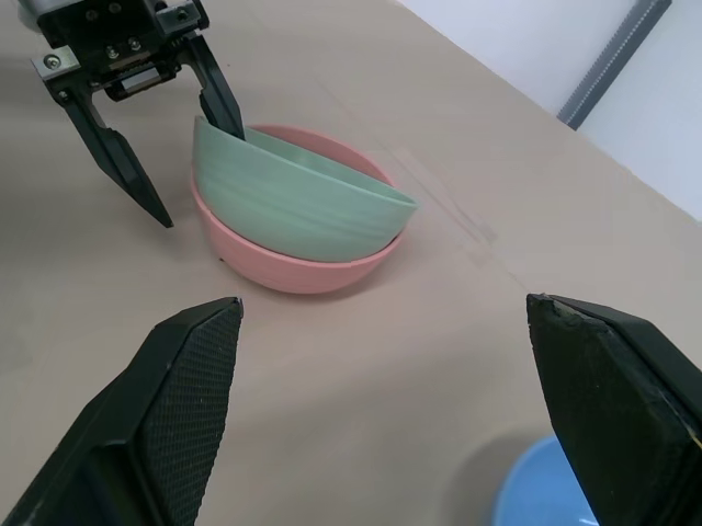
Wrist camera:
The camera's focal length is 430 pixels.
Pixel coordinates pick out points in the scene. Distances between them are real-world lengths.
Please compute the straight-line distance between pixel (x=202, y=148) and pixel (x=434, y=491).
0.221 m.
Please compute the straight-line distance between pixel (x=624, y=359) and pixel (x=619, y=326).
0.008 m.
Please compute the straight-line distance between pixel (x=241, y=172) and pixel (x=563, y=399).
0.185 m.
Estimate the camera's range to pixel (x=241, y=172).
0.224 m.
